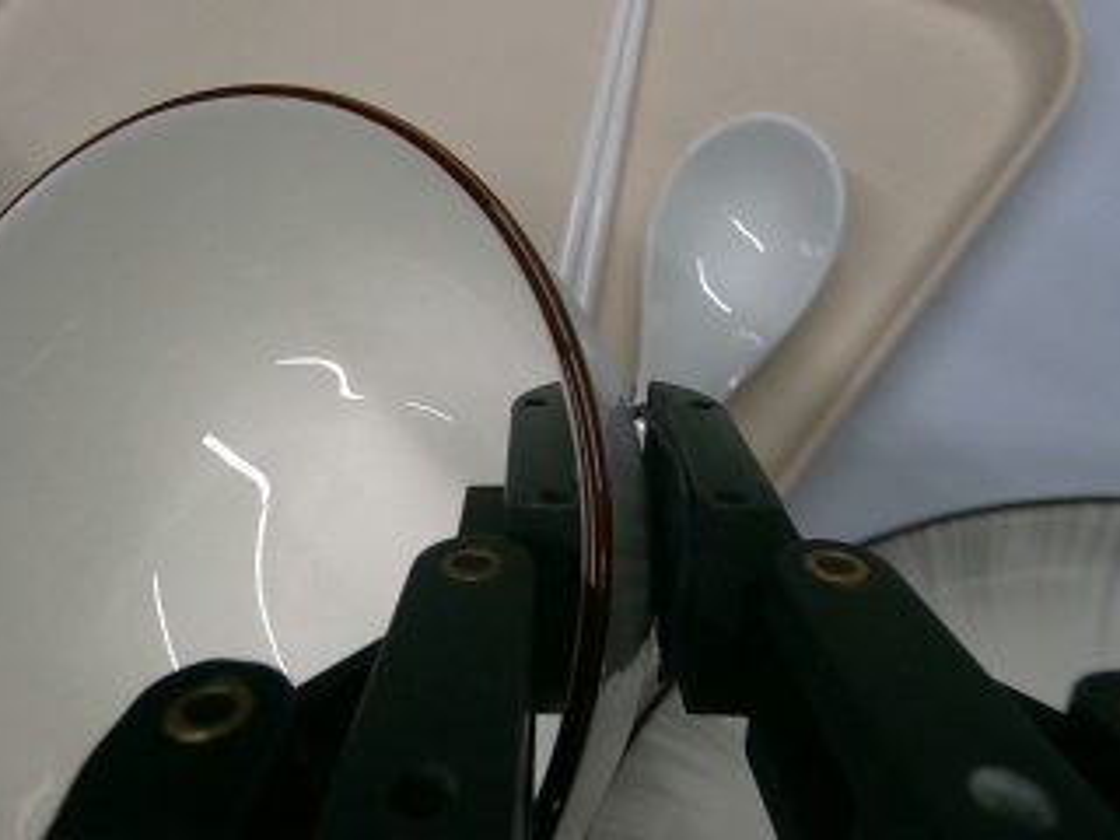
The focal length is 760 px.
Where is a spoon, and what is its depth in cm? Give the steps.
Location: (750, 215)
Edge pixels: (726, 396), (758, 114)
Size in pixels = sqrt((758 - 726)**2 + (396 - 114)**2) = 284 px
Actual size ~ 6.3 cm
Distance = focal length * actual size / size in pixels = 760 * 6.3 / 284 = 16.9 cm
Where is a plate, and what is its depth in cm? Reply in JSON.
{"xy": [239, 334], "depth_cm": 16.7}
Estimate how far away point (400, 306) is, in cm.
15.1
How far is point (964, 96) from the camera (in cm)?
18.1
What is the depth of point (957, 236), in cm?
16.4
